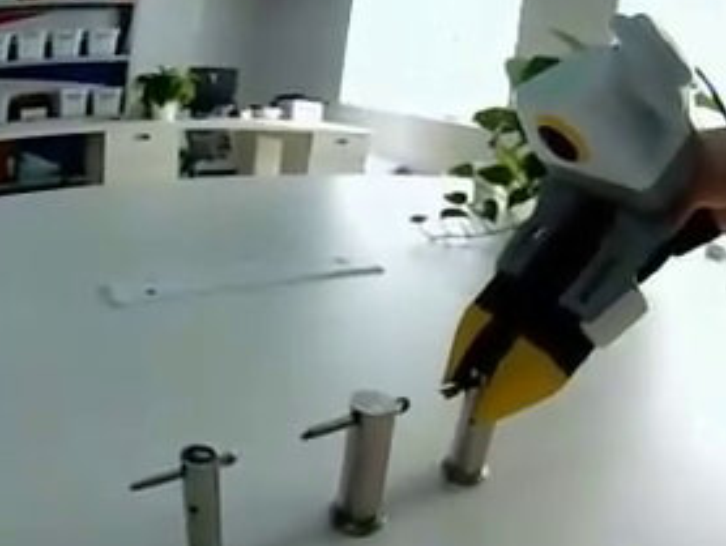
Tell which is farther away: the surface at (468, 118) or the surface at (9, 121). The surface at (9, 121)
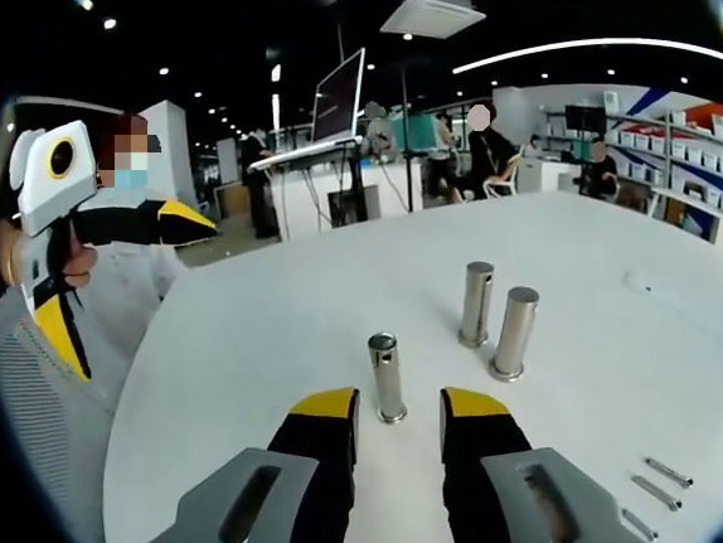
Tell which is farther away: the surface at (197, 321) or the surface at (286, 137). The surface at (286, 137)
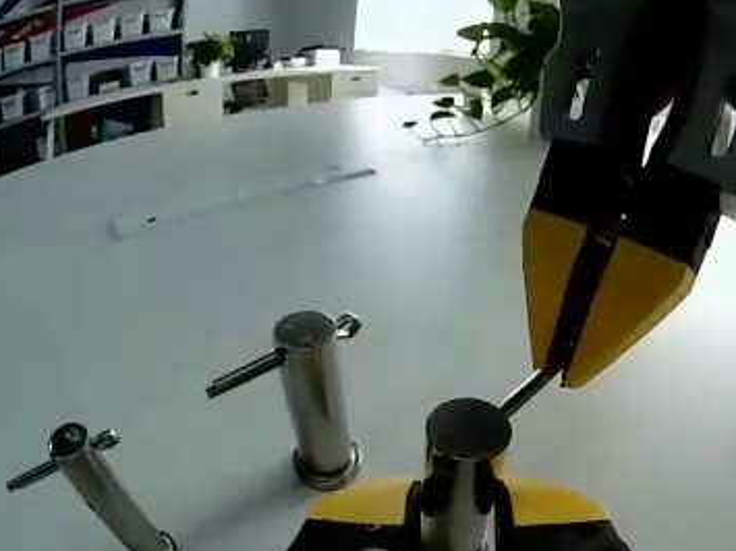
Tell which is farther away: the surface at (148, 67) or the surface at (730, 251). The surface at (148, 67)
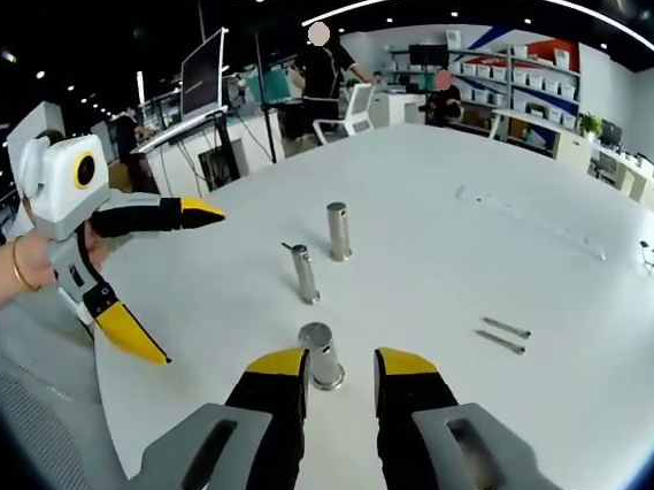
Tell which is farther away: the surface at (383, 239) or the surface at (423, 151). The surface at (423, 151)
